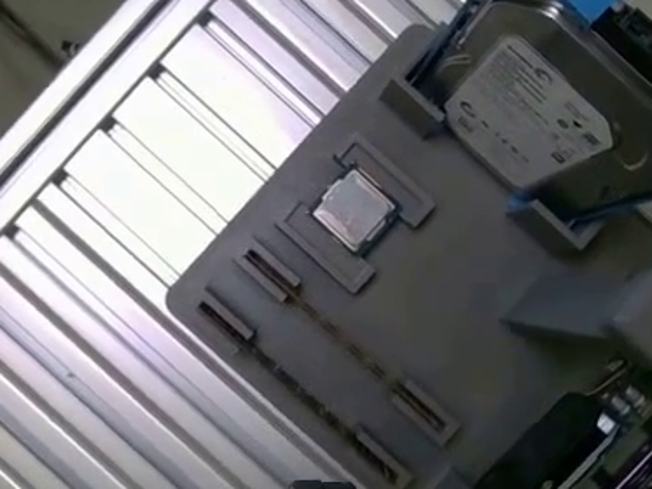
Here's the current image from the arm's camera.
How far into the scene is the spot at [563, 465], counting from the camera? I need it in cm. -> 30.3
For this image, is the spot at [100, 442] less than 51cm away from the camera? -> Yes.
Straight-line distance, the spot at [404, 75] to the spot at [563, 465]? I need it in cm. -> 19.4
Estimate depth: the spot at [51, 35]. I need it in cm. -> 109.2
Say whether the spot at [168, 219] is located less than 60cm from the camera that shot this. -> Yes.
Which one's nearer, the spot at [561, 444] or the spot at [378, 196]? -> spot at [561, 444]
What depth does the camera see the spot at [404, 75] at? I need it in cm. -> 34.5
